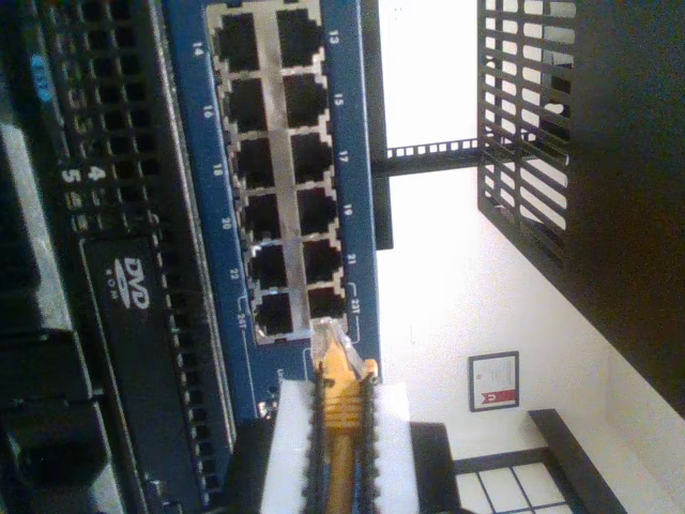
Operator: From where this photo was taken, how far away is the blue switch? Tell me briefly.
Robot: Roughly 16.0 centimeters.
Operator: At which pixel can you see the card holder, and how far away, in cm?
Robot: I don't see any card holder in this image.
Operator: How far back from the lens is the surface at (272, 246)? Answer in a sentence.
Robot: I'd say 16.9 centimeters.
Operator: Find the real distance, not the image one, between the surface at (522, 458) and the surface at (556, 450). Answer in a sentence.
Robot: That's roughly 16.7 centimeters.
